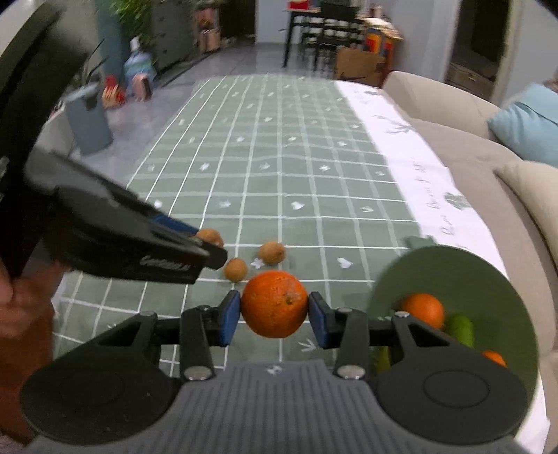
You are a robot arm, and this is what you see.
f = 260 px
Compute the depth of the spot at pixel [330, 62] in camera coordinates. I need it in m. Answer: 2.800
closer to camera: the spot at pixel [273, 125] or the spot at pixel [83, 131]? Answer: spot at pixel [273, 125]
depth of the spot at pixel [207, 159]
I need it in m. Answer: 0.423
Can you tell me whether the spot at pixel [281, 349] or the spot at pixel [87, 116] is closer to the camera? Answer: spot at pixel [281, 349]
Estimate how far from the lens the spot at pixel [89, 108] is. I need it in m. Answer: 1.053
